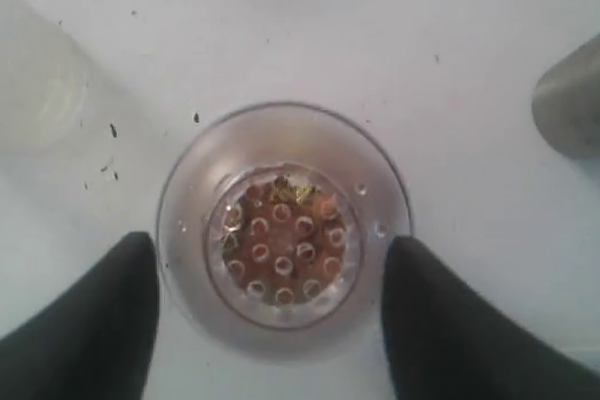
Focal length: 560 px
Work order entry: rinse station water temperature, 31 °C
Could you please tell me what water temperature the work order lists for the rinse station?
31 °C

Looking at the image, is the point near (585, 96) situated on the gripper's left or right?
right

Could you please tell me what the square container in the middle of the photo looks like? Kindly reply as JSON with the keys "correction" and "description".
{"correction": "The container in the middle is round, not square.", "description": "It is clear, with a ring of reddish-brown color and small pale circles visible inside."}

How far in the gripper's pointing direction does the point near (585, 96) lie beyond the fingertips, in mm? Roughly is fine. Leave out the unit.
161

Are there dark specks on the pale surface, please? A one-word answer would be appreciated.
Yes

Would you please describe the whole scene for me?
A clear round container sits on a pale surface between two dark, blurry gripper fingers, with small pale circles showing against a reddish-brown area inside it. A grey metallic-looking object is partly in view at the right edge, and a pale, blurry object is at the upper left. A few small dark specks are scattered on the surface.

